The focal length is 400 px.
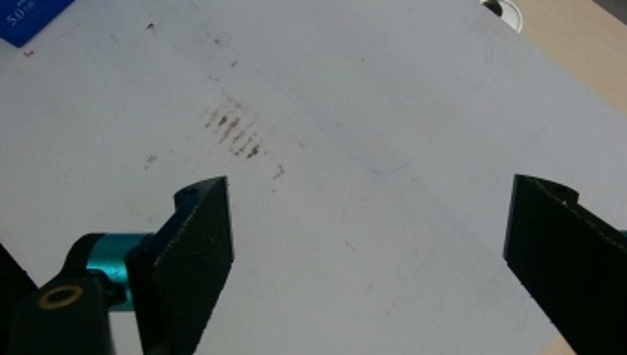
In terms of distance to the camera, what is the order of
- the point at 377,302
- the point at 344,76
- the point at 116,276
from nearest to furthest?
the point at 116,276 < the point at 377,302 < the point at 344,76

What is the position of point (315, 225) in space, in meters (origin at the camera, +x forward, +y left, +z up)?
(0.375, -0.002, -0.045)

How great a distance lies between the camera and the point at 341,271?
36.6cm

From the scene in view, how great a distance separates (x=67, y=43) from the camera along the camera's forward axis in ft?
1.427

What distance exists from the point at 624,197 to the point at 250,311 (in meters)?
0.356

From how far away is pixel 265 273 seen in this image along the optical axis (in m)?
0.373

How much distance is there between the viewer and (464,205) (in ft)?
1.197

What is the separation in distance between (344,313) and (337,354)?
35mm

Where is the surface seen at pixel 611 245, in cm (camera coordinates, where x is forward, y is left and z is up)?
(6.9, -5.3, -1.2)

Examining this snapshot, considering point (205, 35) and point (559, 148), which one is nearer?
point (559, 148)

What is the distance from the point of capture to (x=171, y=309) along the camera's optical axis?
72 millimetres

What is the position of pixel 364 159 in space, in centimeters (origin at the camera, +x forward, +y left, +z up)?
(38.1, -5.0, 1.8)

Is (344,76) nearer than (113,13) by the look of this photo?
Yes

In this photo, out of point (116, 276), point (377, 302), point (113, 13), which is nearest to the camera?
point (116, 276)

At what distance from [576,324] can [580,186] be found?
33.9cm

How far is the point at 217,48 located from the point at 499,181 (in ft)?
1.010

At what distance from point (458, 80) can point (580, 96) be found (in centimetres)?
11.6

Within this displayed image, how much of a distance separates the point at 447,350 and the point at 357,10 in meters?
0.337

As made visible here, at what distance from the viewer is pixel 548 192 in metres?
0.088

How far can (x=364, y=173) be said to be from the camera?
1.242 feet

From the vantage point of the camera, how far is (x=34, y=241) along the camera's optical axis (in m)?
0.402

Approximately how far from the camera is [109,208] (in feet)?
1.310

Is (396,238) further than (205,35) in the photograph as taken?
No
